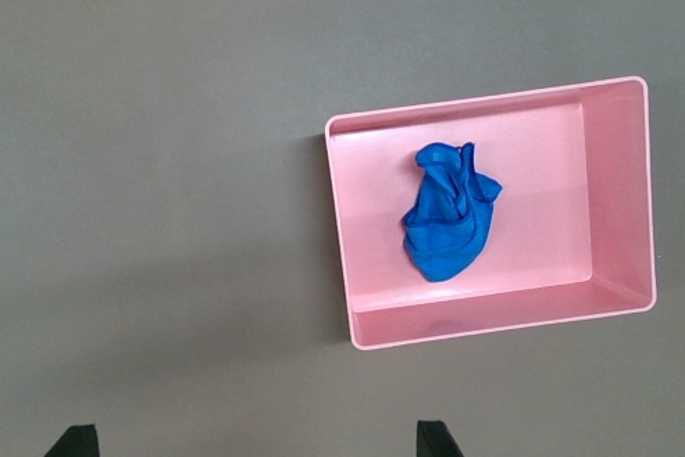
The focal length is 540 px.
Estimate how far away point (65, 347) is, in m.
0.659
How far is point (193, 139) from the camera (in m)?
0.622
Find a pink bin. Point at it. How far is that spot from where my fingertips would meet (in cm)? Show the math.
Where the fingertips would meet: pixel (258, 432), depth ≈ 16.4 cm
Pink bin: pixel (570, 252), depth ≈ 64.7 cm
Forward = object depth - fingertip depth = 64.7 - 16.4 = 48.3 cm
Right of the fingertips ≈ 34.6 cm
Down from the fingertips ≈ -4.1 cm
Distance = √(forward² + right² + down²) = √(48.3² + 34.6² + (-4.1)²) = 59.6 cm
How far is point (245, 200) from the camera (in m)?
0.633
